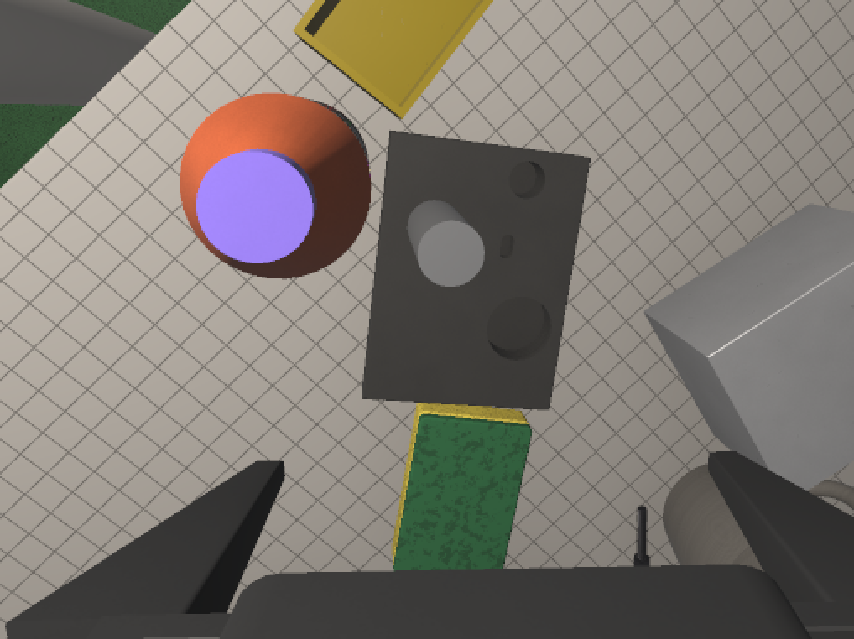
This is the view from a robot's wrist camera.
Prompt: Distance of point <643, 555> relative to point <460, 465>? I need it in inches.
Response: 5

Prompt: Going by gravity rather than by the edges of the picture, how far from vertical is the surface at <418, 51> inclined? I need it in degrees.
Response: 90

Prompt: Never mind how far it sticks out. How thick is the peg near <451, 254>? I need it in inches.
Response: 1

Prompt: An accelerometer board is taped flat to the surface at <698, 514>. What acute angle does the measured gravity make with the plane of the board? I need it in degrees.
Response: 5

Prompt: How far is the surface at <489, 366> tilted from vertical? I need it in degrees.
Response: 90

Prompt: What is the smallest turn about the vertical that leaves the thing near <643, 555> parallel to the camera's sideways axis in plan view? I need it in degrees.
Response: 86

